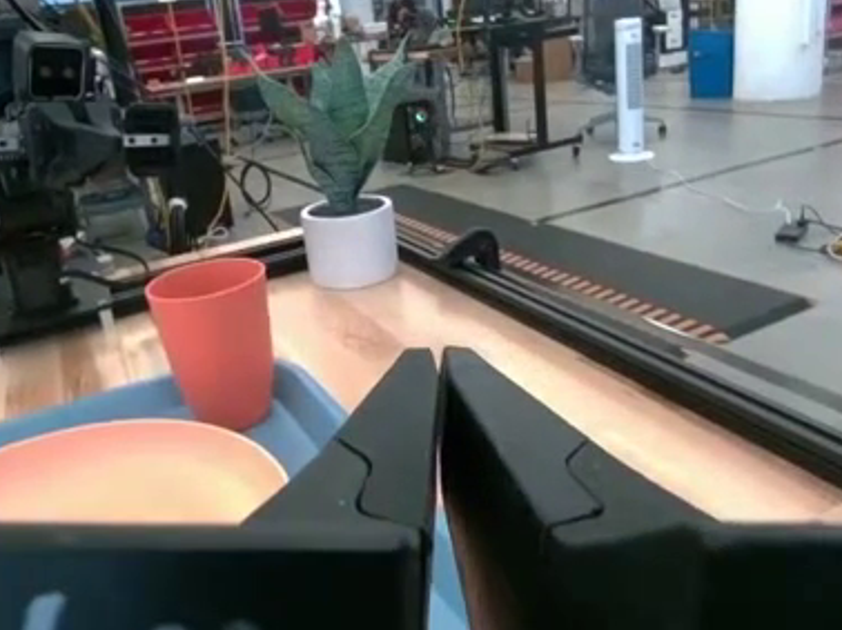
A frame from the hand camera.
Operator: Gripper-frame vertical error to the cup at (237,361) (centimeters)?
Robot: down by 17.2 cm
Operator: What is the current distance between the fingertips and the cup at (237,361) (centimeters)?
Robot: around 37.9 cm
